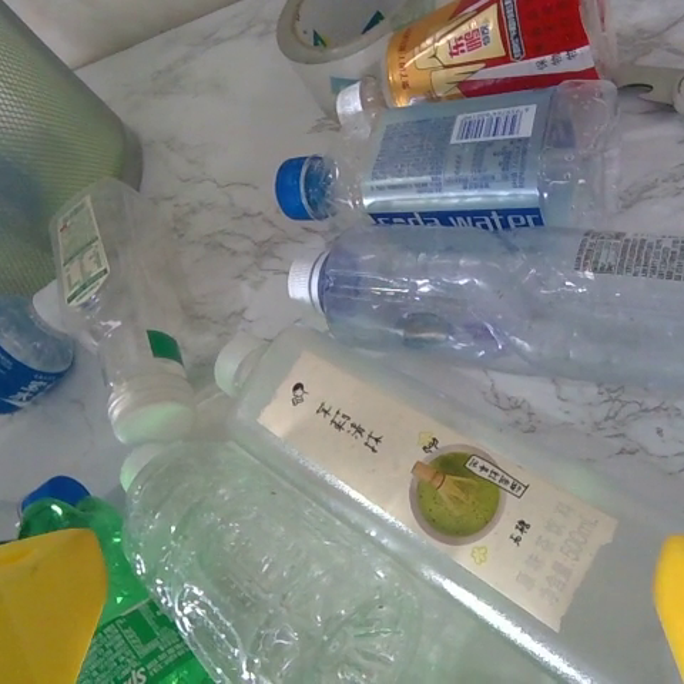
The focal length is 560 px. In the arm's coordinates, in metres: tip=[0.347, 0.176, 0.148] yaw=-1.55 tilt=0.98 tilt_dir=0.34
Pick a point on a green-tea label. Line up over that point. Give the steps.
Green-tea label: at (441, 492)
Spot straight below the gripper: (495, 592)
Error right in the picture ~ -0.013 m
Error up in the picture ~ 0.028 m
Picture right, in the arm's axes = (cos(yaw), sin(yaw)) = (cos(-1.55), sin(-1.55)) = (0.021, -1.000)
Picture up, in the arm's axes = (-sin(yaw), cos(yaw)) = (1.000, 0.021)
Move = error right * picture right + error up * picture up = -0.013 * (0.021, -1.000) + 0.028 * (1.000, 0.021) = (0.028, 0.014) m
New position = tip + move = (0.347, 0.176) + (0.028, 0.014) = (0.375, 0.190) m
Length of the move = sqrt(0.028**2 + 0.014**2) = 0.031 m
Lined up before moving (within 0.02 m)? 0.031 >= 0.02, so no
